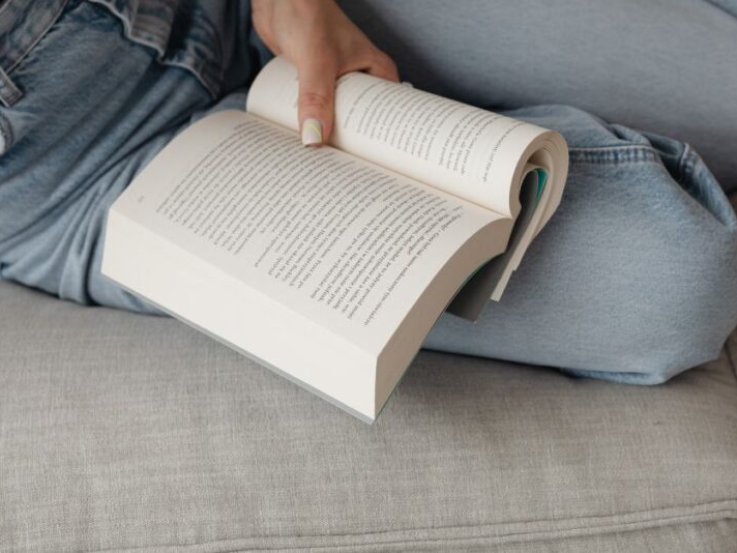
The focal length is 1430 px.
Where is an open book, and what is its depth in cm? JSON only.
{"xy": [335, 227], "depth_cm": 75.7}
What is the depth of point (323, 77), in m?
0.840
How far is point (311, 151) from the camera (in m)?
0.815
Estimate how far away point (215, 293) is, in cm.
76.1
